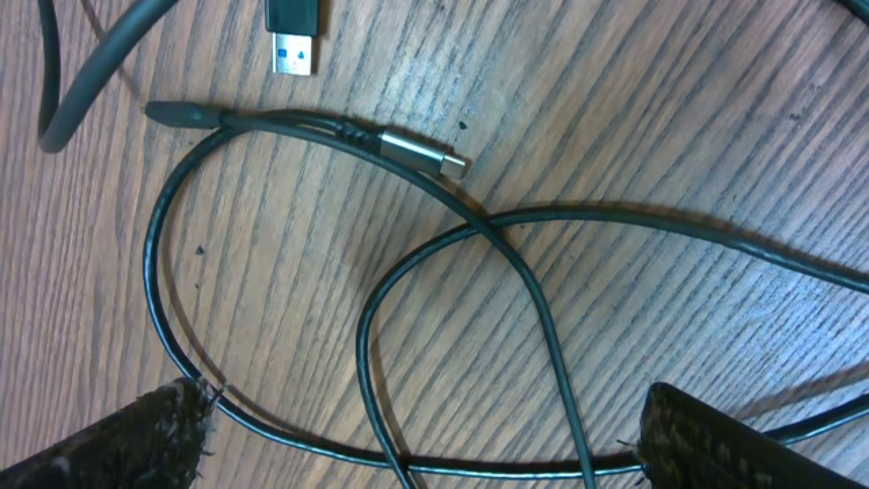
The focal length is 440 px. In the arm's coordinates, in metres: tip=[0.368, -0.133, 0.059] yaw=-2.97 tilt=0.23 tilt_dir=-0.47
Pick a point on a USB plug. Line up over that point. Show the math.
USB plug: pixel (285, 19)
Going straight down, the gripper lands at: (466, 288)
Error right in the picture ≈ -0.060 m
Error up in the picture ≈ 0.089 m
Picture right, in the arm's axes = (cos(yaw), sin(yaw)) = (cos(-2.97), sin(-2.97)) = (-0.985, -0.171)
Picture up, in the arm's axes = (-sin(yaw), cos(yaw)) = (0.171, -0.985)
Move = error right × picture right + error up × picture up = -0.060 × (-0.985, -0.171) + 0.089 × (0.171, -0.985) = (0.074, -0.077) m
New position = tip + move = (0.368, -0.133) + (0.074, -0.077) = (0.442, -0.210) m
Distance to move = √(0.074² + (-0.077)²) = 0.107 m
Lined up already (within 0.02 m)? 0.107 ≥ 0.02, so no
